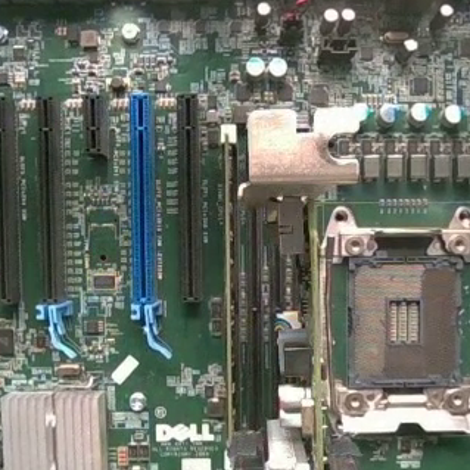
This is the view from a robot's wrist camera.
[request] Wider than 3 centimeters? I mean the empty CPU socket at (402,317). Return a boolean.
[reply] True
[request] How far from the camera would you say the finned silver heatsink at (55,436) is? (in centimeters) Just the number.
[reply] 25.8
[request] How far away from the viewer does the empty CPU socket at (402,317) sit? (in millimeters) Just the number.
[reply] 262
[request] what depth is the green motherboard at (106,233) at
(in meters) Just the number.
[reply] 0.260
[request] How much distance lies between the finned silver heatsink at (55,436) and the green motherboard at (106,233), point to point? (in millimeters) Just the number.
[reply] 94
